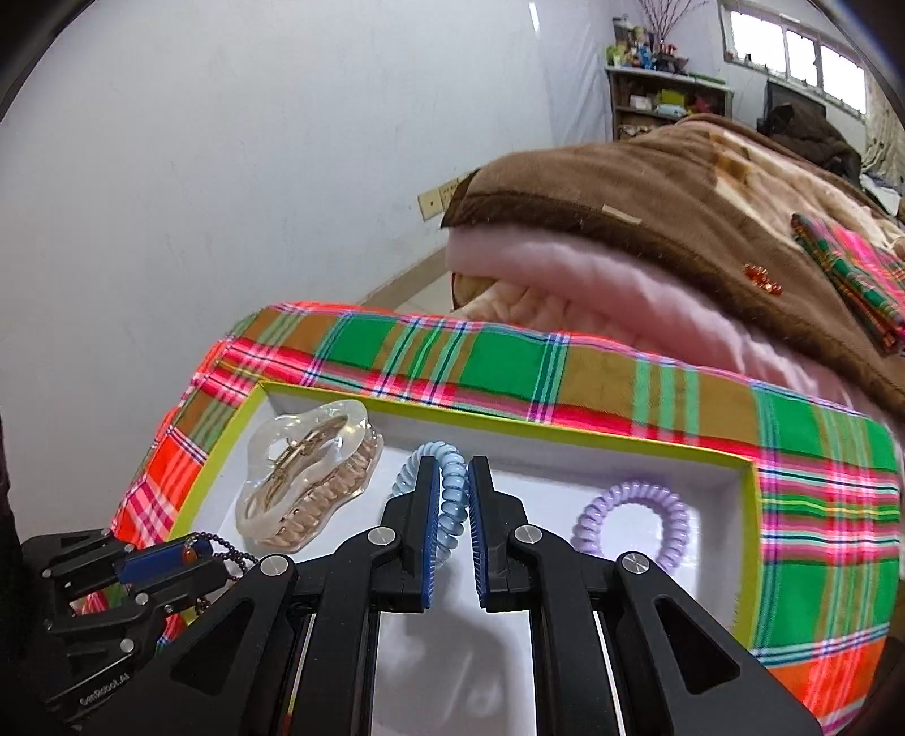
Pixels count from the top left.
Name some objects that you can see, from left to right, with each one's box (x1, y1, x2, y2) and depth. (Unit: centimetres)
- white box: [171, 383, 760, 736], 10.9 cm
- clear plastic hair claw: [235, 400, 383, 552], 15.3 cm
- purple spiral hair tie: [572, 481, 689, 573], 12.4 cm

